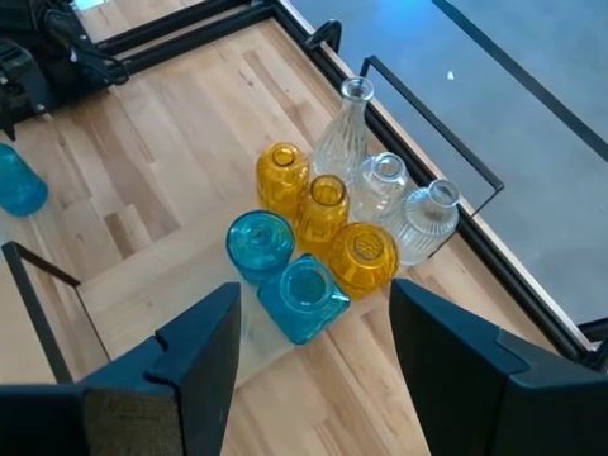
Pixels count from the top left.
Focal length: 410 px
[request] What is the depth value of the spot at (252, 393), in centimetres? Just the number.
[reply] 47.5
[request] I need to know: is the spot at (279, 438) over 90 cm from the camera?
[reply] Nope.
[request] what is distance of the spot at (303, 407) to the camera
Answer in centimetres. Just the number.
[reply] 47.3
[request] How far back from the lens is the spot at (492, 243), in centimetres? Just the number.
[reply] 56.7
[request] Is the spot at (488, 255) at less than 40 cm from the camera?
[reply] Nope.
